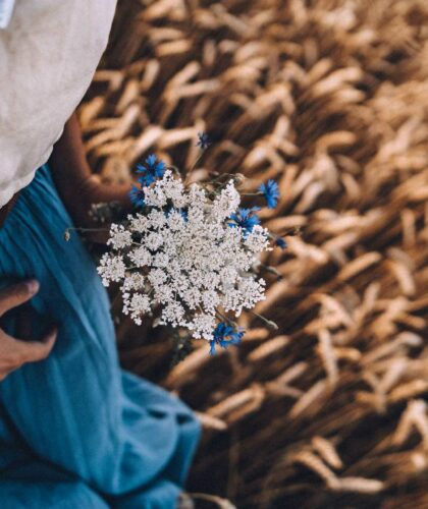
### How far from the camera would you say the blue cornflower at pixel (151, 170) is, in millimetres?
955 millimetres

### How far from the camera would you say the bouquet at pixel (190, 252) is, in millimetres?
933 millimetres

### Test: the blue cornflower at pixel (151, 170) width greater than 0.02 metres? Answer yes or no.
yes

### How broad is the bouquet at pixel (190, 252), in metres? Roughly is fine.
0.20 metres

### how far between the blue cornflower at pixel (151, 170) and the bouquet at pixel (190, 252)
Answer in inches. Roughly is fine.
4 inches

